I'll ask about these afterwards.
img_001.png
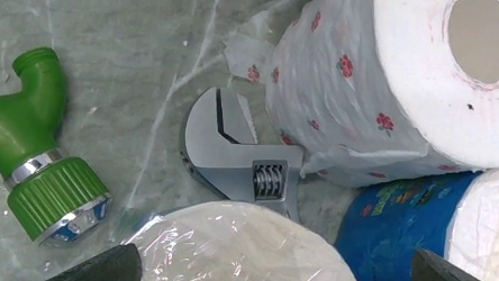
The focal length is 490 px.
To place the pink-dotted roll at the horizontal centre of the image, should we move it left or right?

left

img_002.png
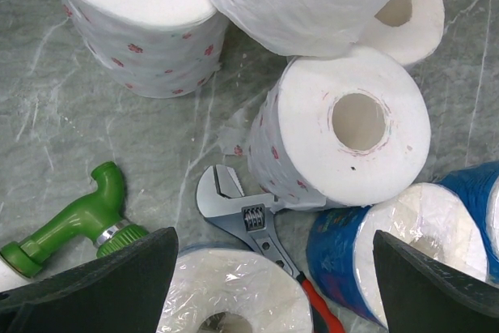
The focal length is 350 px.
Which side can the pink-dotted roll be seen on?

left

